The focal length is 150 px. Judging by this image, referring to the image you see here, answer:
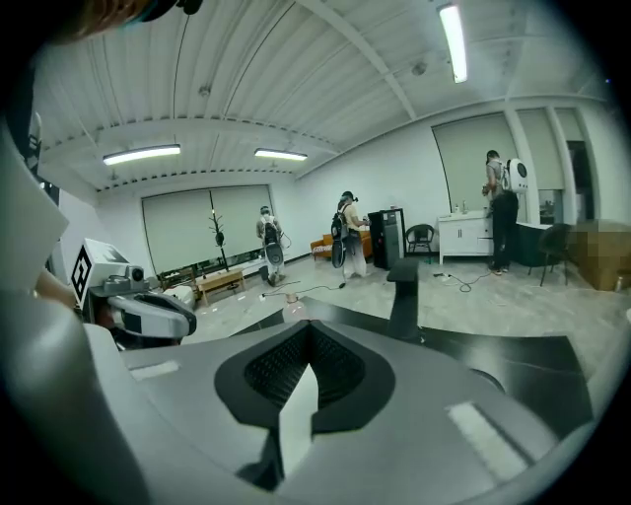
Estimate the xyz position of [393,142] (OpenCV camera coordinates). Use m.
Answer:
(1.641, -2.250, 2.493)

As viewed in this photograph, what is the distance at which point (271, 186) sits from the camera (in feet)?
13.687

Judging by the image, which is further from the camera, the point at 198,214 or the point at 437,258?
the point at 198,214

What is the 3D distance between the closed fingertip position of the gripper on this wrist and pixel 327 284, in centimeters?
240.4

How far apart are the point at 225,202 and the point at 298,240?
2411mm

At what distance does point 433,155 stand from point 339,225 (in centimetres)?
231.3

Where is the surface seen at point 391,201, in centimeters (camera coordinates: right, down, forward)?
(164.7, -104.6, 290.8)

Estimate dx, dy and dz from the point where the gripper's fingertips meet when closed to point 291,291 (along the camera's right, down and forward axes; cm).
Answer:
(-38.9, 63.4, 232.6)

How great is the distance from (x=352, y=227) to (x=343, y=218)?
0.189 meters

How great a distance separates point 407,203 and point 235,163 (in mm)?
3958

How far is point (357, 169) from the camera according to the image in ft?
10.674

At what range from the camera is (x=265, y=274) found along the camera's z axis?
10.546 ft

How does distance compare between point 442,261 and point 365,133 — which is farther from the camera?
point 365,133

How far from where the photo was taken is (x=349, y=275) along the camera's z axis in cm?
244.1

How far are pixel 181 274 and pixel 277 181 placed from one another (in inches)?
141.96

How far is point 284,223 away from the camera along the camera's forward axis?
4.463m

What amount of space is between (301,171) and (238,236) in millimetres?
2745

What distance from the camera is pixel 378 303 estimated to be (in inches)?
63.77

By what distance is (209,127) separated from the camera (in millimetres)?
1461

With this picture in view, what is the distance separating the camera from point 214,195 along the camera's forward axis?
129.29 inches

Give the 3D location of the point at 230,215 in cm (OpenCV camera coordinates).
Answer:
(-223.9, -92.5, 358.3)

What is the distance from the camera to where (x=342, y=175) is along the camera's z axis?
3585mm

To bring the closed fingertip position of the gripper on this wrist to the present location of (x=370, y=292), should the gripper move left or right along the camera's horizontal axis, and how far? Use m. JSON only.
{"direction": "right", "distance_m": 0.751}

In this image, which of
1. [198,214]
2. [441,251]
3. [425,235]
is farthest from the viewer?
[198,214]

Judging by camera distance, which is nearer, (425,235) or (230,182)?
(425,235)

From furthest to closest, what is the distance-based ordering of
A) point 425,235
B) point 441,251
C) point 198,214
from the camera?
point 198,214
point 425,235
point 441,251

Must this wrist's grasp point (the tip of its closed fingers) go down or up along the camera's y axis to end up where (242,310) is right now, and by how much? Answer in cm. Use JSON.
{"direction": "down", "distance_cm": 84.8}
